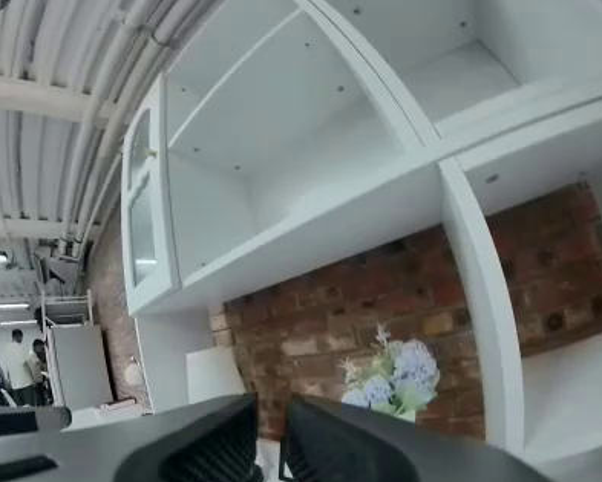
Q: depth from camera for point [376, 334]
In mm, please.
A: 473 mm
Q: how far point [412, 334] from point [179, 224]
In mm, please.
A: 520 mm
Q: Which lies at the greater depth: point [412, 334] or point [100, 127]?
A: point [100, 127]
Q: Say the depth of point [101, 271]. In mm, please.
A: 2051 mm
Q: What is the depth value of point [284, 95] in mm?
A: 441 mm
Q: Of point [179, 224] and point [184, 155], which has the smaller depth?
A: point [179, 224]
